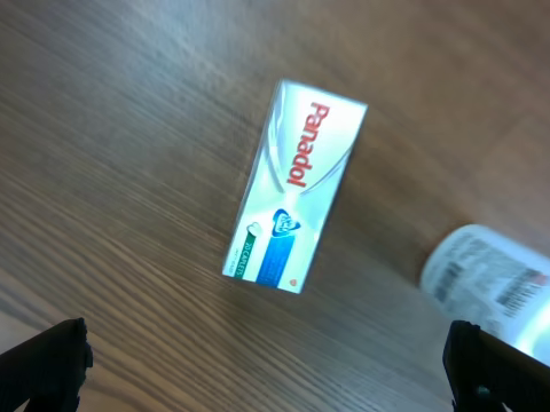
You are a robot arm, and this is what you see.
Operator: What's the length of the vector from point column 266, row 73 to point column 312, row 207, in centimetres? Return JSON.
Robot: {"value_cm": 8.6}
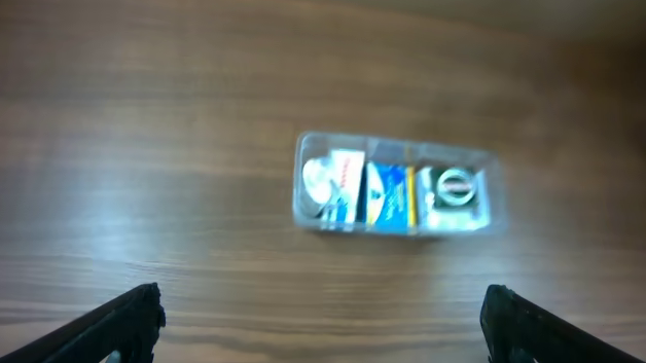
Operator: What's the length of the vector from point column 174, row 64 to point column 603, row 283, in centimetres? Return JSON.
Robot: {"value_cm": 85.5}
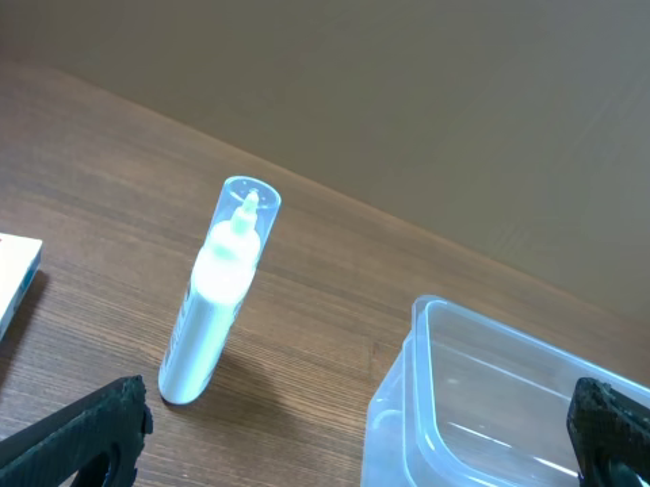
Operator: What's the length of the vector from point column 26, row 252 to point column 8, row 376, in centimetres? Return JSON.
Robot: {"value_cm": 7.9}
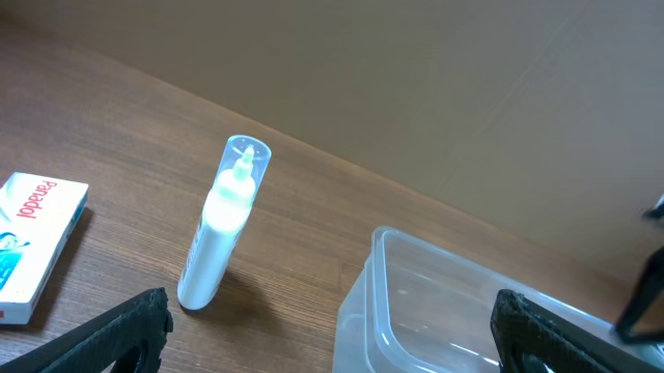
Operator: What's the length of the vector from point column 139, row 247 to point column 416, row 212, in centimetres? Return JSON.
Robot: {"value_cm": 42.2}
